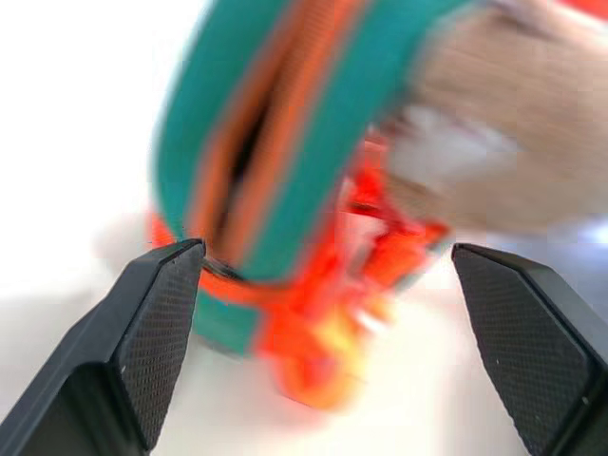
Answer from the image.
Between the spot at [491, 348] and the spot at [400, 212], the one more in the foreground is the spot at [491, 348].
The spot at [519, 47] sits 92 millimeters from the camera.
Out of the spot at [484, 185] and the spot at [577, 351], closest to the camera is the spot at [577, 351].
